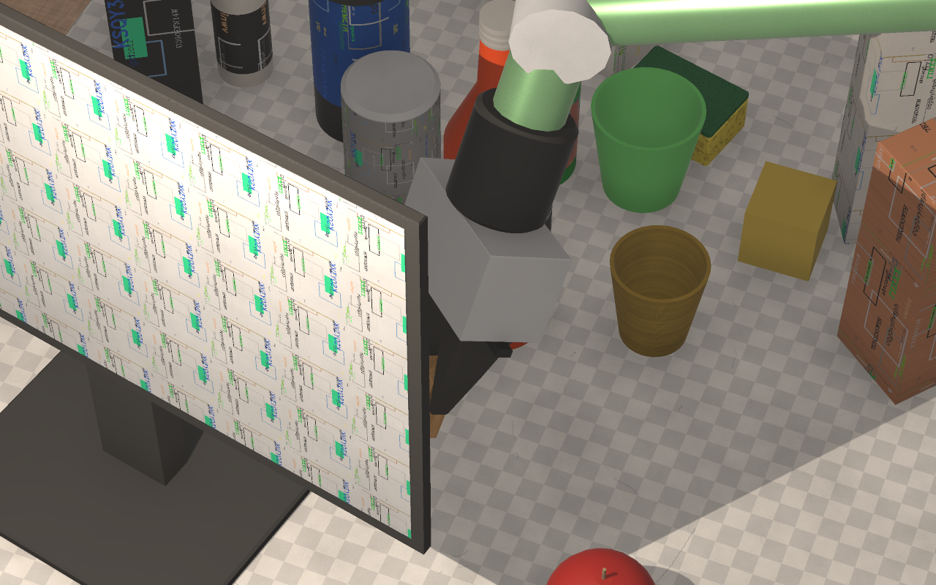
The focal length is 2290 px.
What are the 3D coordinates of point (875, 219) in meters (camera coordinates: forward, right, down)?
(1.561, 0.278, -0.050)

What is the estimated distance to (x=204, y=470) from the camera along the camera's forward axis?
1589 millimetres

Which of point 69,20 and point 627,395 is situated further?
point 69,20

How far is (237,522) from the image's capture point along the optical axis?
5.123 feet

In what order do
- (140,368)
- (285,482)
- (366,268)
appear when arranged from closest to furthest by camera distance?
(366,268) < (140,368) < (285,482)

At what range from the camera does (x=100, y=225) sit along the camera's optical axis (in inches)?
53.58

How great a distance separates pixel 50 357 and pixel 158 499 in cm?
15.9

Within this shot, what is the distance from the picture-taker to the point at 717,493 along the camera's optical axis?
1.591 meters

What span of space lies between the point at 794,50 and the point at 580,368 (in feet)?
1.235

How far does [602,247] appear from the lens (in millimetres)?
1733

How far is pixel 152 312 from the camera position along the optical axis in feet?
4.585

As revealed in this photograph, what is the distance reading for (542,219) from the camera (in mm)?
1394

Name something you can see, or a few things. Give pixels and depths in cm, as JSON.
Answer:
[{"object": "cup", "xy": [646, 122], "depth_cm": 176.8}]

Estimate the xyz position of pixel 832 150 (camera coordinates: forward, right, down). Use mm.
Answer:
(1798, 286, -112)

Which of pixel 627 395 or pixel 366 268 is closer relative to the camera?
pixel 366 268

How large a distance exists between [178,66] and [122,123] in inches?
18.76

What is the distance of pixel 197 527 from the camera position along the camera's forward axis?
1.559 metres

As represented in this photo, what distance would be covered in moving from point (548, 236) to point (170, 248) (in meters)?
0.232
